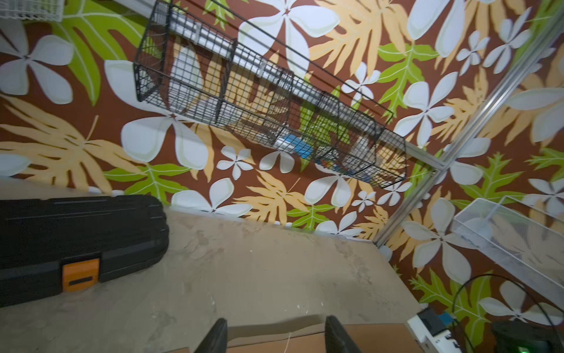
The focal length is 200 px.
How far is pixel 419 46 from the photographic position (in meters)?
0.482

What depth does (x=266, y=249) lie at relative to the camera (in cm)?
52.4

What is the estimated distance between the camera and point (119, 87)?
38.8cm

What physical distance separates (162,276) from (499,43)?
98.3 cm

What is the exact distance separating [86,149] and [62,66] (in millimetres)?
154

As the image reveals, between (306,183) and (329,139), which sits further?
(306,183)

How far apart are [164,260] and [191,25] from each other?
0.409m

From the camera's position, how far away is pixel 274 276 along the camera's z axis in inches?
18.38

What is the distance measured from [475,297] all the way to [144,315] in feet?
2.718

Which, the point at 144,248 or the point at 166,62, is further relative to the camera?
the point at 166,62

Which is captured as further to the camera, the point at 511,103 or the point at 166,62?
the point at 511,103

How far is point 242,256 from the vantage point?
1.552ft

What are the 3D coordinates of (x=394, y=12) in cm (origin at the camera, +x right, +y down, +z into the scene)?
(24.7, -32.9, 42.9)

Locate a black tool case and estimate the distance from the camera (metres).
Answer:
[76,232], 0.291 metres

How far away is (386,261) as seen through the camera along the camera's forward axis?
73.5 centimetres

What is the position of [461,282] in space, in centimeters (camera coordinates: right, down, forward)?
(55.6, 31.0, 60.3)

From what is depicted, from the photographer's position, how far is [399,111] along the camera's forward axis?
56.4cm

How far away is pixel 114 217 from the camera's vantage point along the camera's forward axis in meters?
0.335
